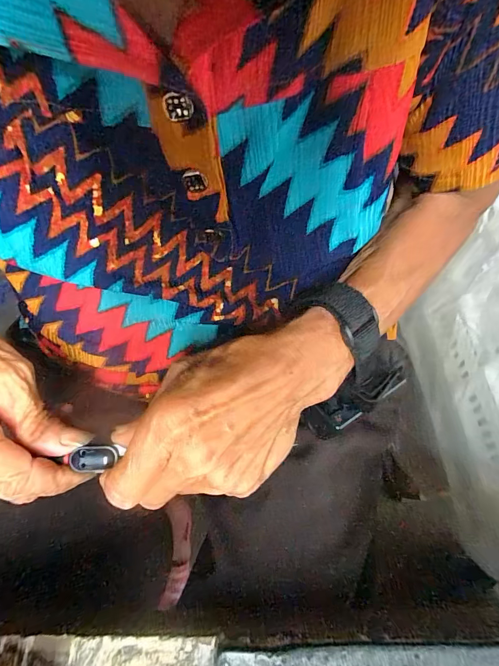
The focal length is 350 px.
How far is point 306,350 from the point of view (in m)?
0.184

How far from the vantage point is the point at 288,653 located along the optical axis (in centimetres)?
14.7

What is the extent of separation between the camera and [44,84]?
0.140 m

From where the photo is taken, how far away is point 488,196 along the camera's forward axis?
23.9 centimetres

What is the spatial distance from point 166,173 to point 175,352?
0.371ft

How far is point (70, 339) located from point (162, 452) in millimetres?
117

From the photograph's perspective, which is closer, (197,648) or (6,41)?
(6,41)

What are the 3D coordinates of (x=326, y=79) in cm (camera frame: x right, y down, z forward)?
(3.4, -11.1, 15.4)

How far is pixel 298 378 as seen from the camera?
0.599 ft

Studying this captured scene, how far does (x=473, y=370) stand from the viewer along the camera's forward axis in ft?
1.210

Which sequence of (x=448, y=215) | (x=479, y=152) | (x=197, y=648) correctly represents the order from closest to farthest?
(x=197, y=648), (x=479, y=152), (x=448, y=215)

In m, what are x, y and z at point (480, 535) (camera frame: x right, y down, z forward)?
(0.244, 0.214, 0.372)

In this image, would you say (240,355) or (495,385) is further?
(495,385)

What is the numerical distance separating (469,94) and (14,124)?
0.701 ft

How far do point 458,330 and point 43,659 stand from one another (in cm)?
44.0

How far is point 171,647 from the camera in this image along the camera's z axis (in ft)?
0.522

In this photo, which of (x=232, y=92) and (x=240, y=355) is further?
(x=240, y=355)

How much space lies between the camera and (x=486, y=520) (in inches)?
14.37

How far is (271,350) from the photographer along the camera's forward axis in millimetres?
179

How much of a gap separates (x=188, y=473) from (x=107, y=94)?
0.530 feet

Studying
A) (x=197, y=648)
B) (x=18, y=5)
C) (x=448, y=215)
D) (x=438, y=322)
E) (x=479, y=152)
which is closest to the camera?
(x=18, y=5)

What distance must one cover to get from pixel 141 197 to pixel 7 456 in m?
0.140

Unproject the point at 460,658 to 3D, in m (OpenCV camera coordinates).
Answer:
(0.085, 0.130, 0.141)
